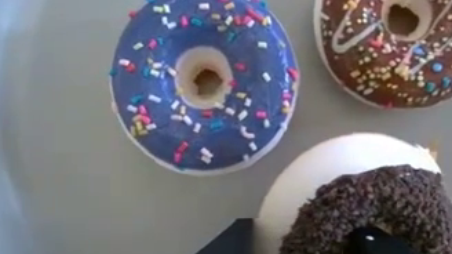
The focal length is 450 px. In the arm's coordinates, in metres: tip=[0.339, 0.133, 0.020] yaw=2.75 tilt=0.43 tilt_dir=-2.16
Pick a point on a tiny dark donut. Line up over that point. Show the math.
Tiny dark donut: at (381, 220)
Spot straight below the gripper: (287, 239)
Error right in the image ≈ 0.017 m
Error up in the image ≈ 0.006 m
Image right, in the arm's axes = (cos(yaw), sin(yaw)) = (cos(2.75), sin(2.75)) = (-0.924, 0.382)
Image up, in the arm's axes = (-sin(yaw), cos(yaw)) = (-0.382, -0.924)
Move = error right · image right + error up · image up = 0.017 · (-0.924, 0.382) + 0.006 · (-0.382, -0.924) = (-0.018, 0.001) m
Target = tip + move = (0.339, 0.133) + (-0.018, 0.001) = (0.321, 0.134) m
Length of the move = √((-0.018)² + 0.001²) = 0.018 m
Lined up before the move (within 0.02 m)? 0.018 < 0.02, so yes
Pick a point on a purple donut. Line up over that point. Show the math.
Purple donut: at (203, 79)
Spot straight below the gripper: (287, 239)
Error right in the image ≈ -0.021 m
Error up in the image ≈ 0.042 m
Image right, in the arm's axes = (cos(yaw), sin(yaw)) = (cos(2.75), sin(2.75)) = (-0.924, 0.382)
Image up, in the arm's axes = (-sin(yaw), cos(yaw)) = (-0.382, -0.924)
Move = error right · image right + error up · image up = -0.021 · (-0.924, 0.382) + 0.042 · (-0.382, -0.924) = (0.003, -0.047) m
Target = tip + move = (0.339, 0.133) + (0.003, -0.047) = (0.342, 0.086) m
Length of the move = √(0.003² + (-0.047)²) = 0.047 m
Lined up before the move (within 0.02 m)? 0.047 ≥ 0.02, so no
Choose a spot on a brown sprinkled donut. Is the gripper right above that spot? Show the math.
Brown sprinkled donut: at (407, 17)
Spot straight below the gripper: (287, 239)
Error right in the image ≈ 0.035 m
Error up in the image ≈ 0.060 m
Image right, in the arm's axes = (cos(yaw), sin(yaw)) = (cos(2.75), sin(2.75)) = (-0.924, 0.382)
Image up, in the arm's axes = (-sin(yaw), cos(yaw)) = (-0.382, -0.924)
Move = error right · image right + error up · image up = 0.035 · (-0.924, 0.382) + 0.060 · (-0.382, -0.924) = (-0.055, -0.042) m
Target = tip + move = (0.339, 0.133) + (-0.055, -0.042) = (0.284, 0.091) m
Length of the move = √((-0.055)² + (-0.042)²) = 0.069 m
Lined up (within 0.02 m)? 0.069 ≥ 0.02, so no
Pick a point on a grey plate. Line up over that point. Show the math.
Grey plate: at (37, 227)
Spot straight below the gripper: (287, 239)
Error right in the image ≈ -0.067 m
Error up in the image ≈ 0.002 m
Image right, in the arm's axes = (cos(yaw), sin(yaw)) = (cos(2.75), sin(2.75)) = (-0.924, 0.382)
Image up, in the arm's axes = (-sin(yaw), cos(yaw)) = (-0.382, -0.924)
Move = error right · image right + error up · image up = -0.067 · (-0.924, 0.382) + 0.002 · (-0.382, -0.924) = (0.061, -0.027) m
Target = tip + move = (0.339, 0.133) + (0.061, -0.027) = (0.400, 0.106) m
Length of the move = √(0.061² + (-0.027)²) = 0.067 m
Lined up before the move (within 0.02 m)? 0.067 ≥ 0.02, so no
